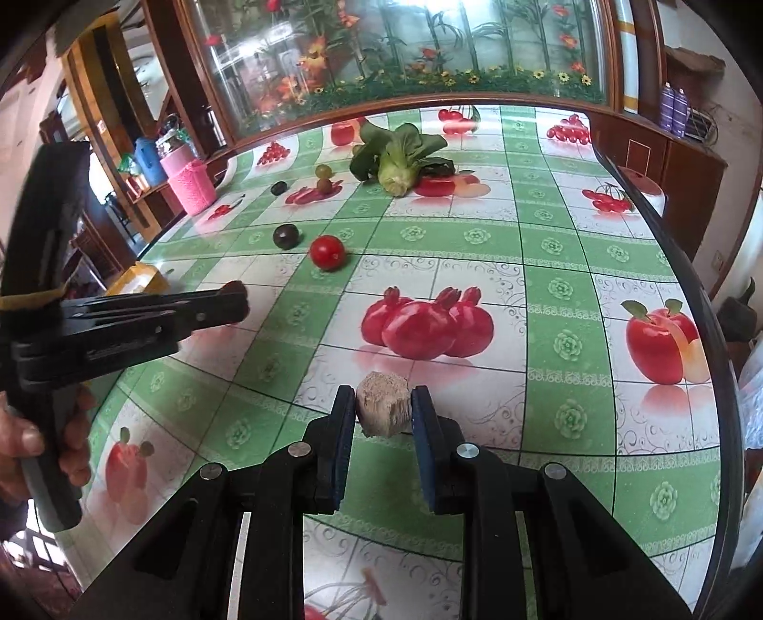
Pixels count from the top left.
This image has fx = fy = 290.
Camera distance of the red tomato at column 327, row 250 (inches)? 9.0 inches, roughly.
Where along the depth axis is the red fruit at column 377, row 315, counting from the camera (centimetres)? It's roughly 20.4 centimetres from the lens.
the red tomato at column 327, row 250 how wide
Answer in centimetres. Maybe 3.0 centimetres.
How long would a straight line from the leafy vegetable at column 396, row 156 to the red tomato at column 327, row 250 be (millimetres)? About 161 millimetres, straight-line.
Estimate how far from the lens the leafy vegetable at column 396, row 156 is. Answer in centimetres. It's about 29.9 centimetres away.
